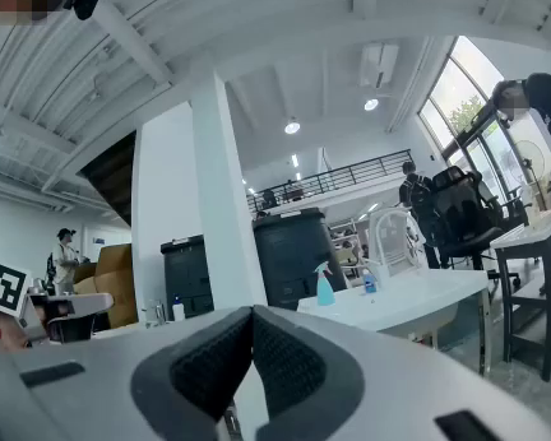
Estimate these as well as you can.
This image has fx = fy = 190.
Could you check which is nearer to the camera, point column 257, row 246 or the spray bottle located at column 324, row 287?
the spray bottle located at column 324, row 287

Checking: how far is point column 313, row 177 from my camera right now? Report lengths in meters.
6.69 m

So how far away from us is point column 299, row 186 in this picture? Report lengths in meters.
6.69 m

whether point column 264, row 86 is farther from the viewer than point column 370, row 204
nope

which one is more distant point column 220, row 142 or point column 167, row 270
point column 167, row 270

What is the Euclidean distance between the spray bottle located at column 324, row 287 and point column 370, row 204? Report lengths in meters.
6.44 m

